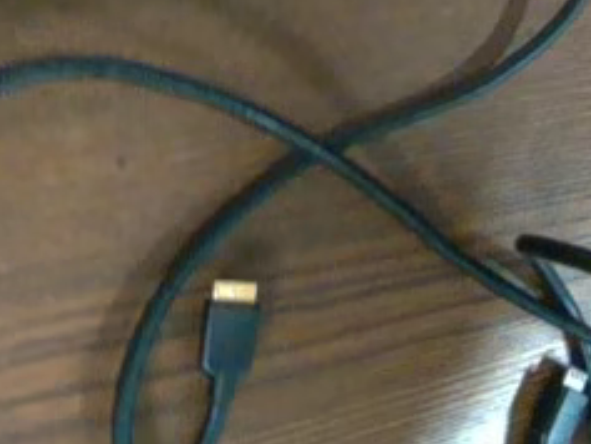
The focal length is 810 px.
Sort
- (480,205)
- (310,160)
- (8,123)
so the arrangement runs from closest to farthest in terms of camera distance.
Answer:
1. (8,123)
2. (310,160)
3. (480,205)

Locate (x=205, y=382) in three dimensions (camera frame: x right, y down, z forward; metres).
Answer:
(-0.026, 0.047, 0.238)

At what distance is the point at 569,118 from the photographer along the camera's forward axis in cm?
27.5

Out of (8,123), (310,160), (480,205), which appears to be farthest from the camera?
(480,205)

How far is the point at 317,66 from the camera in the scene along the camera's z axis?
244 millimetres

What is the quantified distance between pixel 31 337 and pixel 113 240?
3.4cm

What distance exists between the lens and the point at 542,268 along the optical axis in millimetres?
272

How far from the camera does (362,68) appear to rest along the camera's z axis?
249mm

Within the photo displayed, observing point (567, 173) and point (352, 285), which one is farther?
point (567, 173)

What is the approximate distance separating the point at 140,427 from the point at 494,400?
11.8 cm

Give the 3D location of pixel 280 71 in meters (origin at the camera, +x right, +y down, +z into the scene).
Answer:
(-0.004, -0.045, 0.241)

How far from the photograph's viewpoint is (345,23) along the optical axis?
24.7 cm

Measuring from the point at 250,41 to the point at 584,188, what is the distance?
128 millimetres

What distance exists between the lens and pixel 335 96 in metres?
0.247

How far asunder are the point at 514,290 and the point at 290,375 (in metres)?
0.081

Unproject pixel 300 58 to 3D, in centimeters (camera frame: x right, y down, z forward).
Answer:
(0.2, -4.9, 24.3)

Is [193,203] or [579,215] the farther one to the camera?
[579,215]

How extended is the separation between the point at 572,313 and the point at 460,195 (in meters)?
0.059

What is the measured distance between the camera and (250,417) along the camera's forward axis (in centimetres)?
24.4

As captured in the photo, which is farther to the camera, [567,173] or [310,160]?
[567,173]

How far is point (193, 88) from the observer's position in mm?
218

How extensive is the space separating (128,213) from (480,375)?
0.127 meters

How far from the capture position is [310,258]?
0.811 feet
